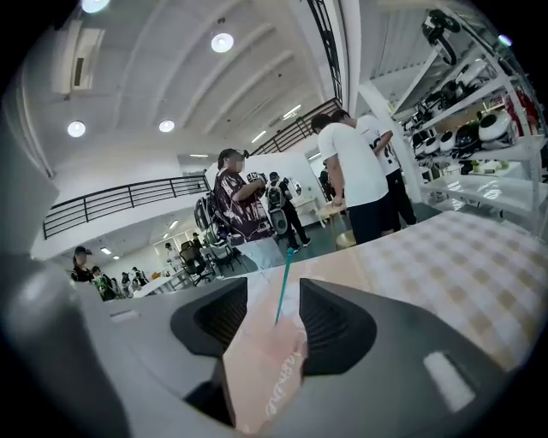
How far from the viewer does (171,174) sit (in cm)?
388.4

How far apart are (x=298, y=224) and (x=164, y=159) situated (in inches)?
207.31

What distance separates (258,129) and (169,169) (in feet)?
16.51

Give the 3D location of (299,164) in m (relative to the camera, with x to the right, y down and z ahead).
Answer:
(0.644, -1.383, 3.212)

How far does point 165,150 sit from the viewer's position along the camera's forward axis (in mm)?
3769

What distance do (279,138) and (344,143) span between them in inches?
178.73

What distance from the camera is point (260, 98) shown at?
4.49m

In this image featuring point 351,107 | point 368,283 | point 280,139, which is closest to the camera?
point 368,283

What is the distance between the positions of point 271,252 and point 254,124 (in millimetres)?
7251

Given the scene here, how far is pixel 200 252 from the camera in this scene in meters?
3.05

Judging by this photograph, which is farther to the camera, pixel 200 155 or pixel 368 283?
pixel 200 155

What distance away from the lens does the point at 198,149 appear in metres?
4.91

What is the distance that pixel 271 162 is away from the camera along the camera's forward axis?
339.2cm

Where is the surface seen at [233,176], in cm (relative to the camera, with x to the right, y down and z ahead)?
(-31.5, -31.1, 93.5)

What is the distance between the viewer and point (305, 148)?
4229 millimetres

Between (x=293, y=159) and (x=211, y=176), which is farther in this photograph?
(x=211, y=176)

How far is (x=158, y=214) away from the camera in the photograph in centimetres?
324.1

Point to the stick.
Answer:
(283, 287)
